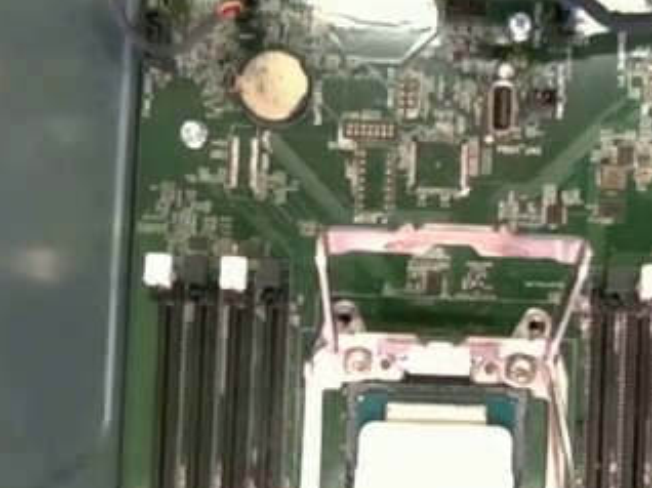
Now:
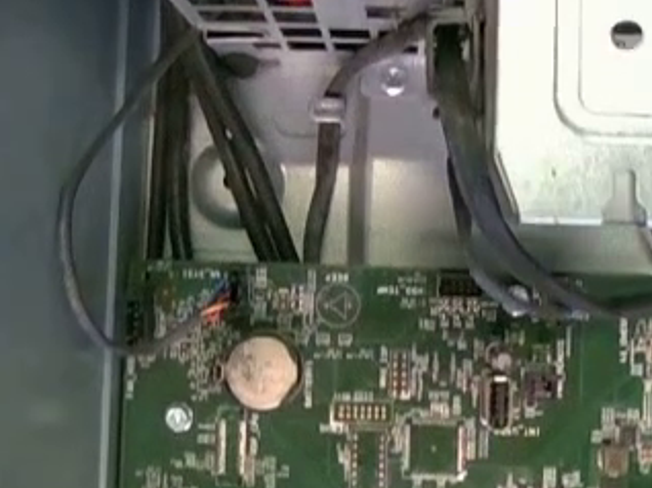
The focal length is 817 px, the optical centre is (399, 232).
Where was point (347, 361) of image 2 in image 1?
[356, 81]
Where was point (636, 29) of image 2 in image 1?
out of view
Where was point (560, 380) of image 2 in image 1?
[561, 102]
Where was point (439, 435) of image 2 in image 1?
[444, 152]
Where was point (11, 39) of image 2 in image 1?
out of view
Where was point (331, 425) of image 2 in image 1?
[339, 142]
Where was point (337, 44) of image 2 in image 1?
out of view
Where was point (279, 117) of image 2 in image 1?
out of view
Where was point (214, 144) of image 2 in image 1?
out of view
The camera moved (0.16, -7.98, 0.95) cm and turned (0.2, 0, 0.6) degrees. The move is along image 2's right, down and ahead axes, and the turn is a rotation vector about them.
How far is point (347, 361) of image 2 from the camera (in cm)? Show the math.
Match in image 1: (356, 81)
Lens distortion: small
Corrected for the turn = (356, 81) rotated by (-0.2, 0, -0.6) degrees = (354, 84)
Disparity in y = 84 - 361 = -277 px
Pixels from centre = 84 - 232 = -148 px
Depth = (focal length * move down - pixels from centre * move ahead) / disparity = (817 * (-7.98) - (-148) * 0.95) / (-277) = (-6519.66 - (-140.6)) / (-277) = -6379.06 / (-277) = 23.0 cm
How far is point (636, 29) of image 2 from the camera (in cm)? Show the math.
Match in image 1: out of view, so can't triangulate
Depth ~ 15.3 cm
